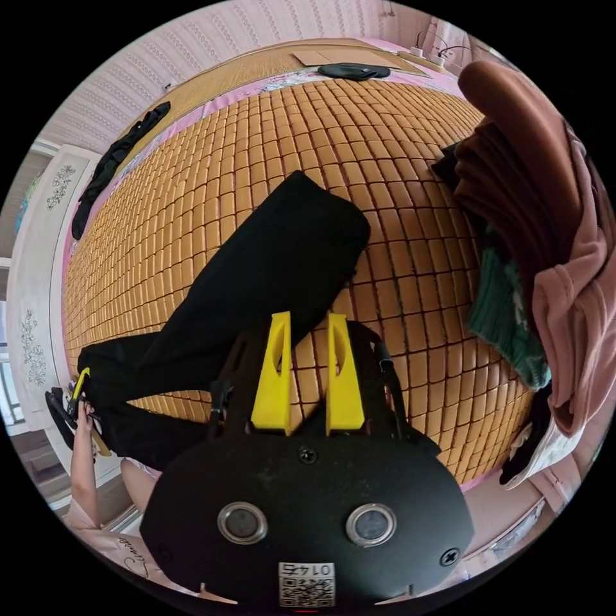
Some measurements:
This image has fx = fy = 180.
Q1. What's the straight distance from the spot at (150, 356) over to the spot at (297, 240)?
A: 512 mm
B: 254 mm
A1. B: 254 mm

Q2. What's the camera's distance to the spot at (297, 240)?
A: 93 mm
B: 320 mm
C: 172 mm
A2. C: 172 mm

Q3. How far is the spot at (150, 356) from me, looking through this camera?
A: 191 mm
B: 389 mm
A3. A: 191 mm

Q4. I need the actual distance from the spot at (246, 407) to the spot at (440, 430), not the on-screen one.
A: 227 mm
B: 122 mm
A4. A: 227 mm

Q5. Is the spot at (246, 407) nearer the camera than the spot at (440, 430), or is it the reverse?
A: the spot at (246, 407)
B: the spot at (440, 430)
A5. A: the spot at (246, 407)

